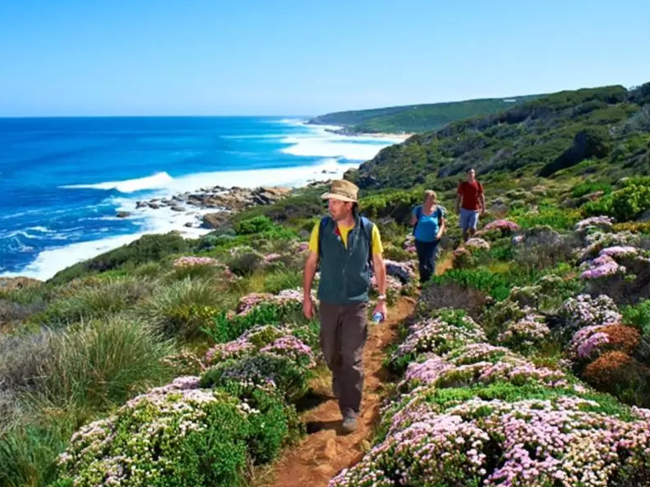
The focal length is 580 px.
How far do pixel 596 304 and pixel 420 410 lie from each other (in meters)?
3.44

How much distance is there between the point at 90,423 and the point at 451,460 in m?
3.06

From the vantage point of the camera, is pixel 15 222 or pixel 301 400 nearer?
pixel 301 400

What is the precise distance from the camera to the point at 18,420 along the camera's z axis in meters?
5.07

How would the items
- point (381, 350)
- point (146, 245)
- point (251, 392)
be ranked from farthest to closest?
point (146, 245), point (381, 350), point (251, 392)

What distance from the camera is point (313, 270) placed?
544 cm

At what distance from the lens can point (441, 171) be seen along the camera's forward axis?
173 ft

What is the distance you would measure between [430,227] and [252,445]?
5197 mm

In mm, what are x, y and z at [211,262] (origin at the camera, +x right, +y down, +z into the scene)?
(-2427, 409, 12472)

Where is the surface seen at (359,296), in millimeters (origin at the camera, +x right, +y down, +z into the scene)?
(311, 482, 5213)

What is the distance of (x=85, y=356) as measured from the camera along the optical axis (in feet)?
19.8

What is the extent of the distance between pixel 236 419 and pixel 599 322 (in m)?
4.12

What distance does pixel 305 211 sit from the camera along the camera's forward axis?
4249 centimetres

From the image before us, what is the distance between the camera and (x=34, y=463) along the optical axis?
15.0 ft

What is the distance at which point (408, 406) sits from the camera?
4566mm

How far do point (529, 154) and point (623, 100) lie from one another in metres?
30.5

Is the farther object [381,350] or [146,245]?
[146,245]

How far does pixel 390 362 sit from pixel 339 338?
162cm

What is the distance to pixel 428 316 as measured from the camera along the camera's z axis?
25.0 ft

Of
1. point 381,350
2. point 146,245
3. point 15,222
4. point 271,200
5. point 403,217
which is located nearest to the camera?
point 381,350

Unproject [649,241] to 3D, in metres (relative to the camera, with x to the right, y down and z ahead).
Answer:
(5.04, -0.03, 8.71)

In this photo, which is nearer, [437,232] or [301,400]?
[301,400]

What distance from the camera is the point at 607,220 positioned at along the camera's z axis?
1228cm
